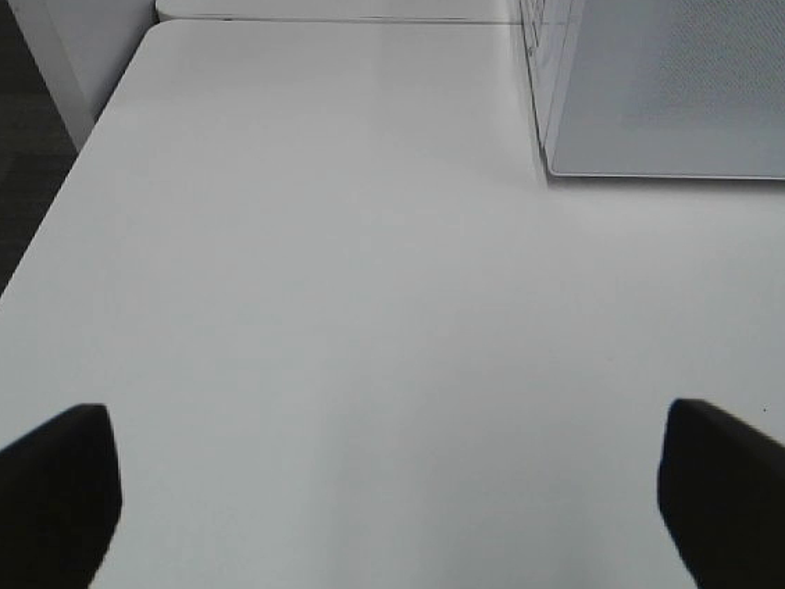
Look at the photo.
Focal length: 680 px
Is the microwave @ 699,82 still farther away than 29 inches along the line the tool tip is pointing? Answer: no
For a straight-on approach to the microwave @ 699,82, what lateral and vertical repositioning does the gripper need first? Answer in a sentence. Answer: The horizontal and vertical correction to target the microwave @ 699,82 is 8 inches right and 1 inch up.
